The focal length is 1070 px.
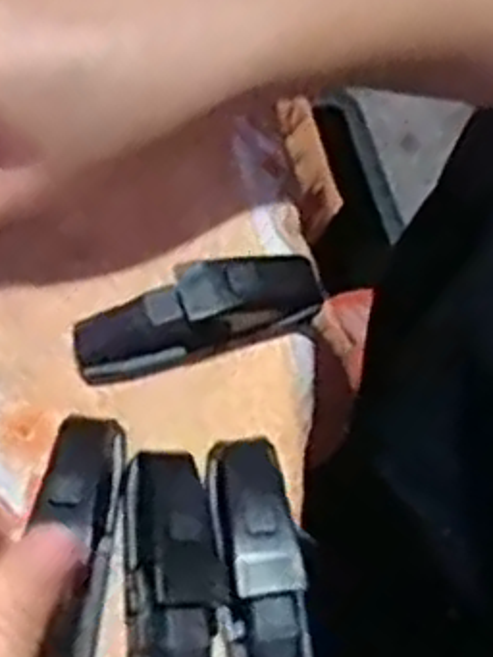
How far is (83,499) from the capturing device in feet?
0.951

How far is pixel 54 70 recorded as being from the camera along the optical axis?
0.275m

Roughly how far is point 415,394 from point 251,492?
21.2 centimetres

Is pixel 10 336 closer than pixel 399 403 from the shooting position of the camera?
Yes

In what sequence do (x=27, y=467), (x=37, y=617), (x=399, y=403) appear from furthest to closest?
(x=399, y=403)
(x=27, y=467)
(x=37, y=617)

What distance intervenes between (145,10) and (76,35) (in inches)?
0.88

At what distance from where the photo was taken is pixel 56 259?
13.28 inches

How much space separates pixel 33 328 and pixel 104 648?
9.3 centimetres

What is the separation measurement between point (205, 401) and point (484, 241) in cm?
15.9

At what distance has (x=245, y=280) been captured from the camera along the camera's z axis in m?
0.314

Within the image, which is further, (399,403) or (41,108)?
(399,403)

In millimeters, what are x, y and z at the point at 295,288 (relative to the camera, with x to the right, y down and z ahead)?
(14, -12, 321)

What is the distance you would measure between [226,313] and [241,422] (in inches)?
1.29

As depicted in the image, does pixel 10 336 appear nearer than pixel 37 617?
No

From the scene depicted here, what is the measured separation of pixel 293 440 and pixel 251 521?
0.117 feet

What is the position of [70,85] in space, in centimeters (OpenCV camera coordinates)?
(-4.7, -6.4, 27.7)

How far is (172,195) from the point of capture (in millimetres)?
340

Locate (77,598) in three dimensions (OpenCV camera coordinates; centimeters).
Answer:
(-4.6, 7.2, 30.1)

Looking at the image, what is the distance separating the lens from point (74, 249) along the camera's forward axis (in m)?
0.337

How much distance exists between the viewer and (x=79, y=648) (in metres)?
0.296

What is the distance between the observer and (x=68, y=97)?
278 millimetres

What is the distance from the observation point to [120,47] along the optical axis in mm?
277

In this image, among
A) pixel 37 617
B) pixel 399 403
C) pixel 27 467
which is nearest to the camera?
pixel 37 617
